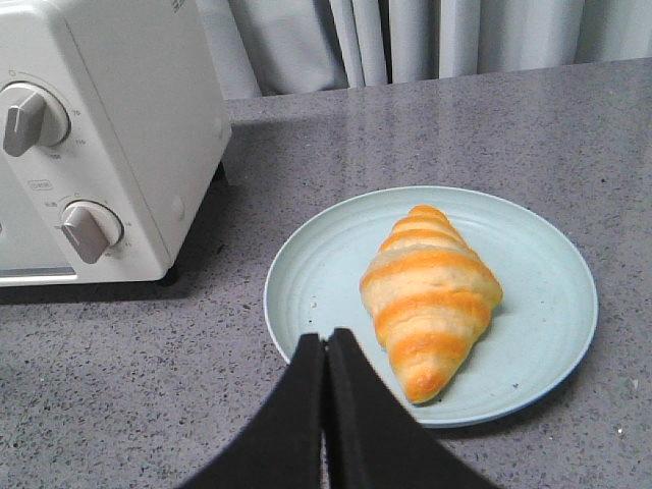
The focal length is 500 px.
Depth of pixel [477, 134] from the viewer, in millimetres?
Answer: 492
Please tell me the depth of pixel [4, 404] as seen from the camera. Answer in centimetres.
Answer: 31.3
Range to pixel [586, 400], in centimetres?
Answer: 26.4
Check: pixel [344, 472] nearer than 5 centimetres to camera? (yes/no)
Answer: no
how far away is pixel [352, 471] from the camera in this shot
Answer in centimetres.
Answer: 6.4
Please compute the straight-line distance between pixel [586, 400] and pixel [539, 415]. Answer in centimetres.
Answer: 2.7
